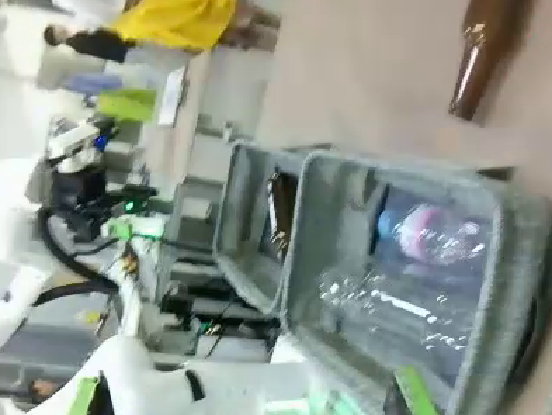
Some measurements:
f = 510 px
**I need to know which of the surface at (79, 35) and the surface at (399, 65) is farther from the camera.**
The surface at (79, 35).

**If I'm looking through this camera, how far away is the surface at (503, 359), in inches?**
13.6 inches.

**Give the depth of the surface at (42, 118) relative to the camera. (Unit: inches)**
208.9 inches.

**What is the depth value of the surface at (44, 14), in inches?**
207.9 inches.

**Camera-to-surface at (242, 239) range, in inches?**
36.5 inches.

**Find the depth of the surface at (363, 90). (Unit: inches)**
27.3 inches.

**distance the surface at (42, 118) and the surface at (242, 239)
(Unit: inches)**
204.1 inches.

